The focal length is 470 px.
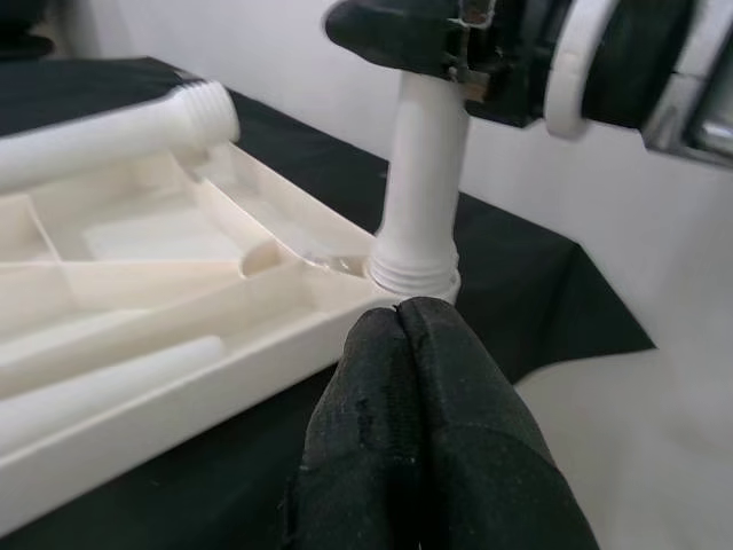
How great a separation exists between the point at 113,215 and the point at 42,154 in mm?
76

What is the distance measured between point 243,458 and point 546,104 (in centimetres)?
19.9

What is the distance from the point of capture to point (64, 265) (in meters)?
0.258

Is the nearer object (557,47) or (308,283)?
(557,47)

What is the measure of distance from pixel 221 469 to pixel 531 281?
0.275 m

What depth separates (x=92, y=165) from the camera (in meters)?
0.380

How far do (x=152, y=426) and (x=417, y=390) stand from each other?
172 mm

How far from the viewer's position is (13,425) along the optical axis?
17.0 centimetres

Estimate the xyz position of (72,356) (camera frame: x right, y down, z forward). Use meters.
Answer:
(-0.139, 0.039, 0.216)

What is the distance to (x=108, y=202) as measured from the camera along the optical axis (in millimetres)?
370

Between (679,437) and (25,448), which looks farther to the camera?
(679,437)

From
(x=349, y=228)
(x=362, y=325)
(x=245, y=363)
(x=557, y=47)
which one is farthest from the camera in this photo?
(x=349, y=228)

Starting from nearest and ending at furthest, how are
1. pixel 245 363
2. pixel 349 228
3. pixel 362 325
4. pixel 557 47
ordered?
1. pixel 362 325
2. pixel 557 47
3. pixel 245 363
4. pixel 349 228

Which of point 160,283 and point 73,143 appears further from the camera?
point 73,143

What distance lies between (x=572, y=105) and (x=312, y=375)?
18.1cm

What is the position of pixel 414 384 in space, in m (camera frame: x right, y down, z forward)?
(0.007, 0.016, 0.069)

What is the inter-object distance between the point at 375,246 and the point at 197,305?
0.342 feet

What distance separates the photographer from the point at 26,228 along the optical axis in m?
0.326

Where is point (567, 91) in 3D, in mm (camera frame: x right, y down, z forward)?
(72, -66, 167)

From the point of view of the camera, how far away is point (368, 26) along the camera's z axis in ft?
0.629

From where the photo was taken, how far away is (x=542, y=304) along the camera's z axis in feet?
1.260

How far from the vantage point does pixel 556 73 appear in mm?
167

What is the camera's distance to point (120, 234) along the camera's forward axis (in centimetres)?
33.3
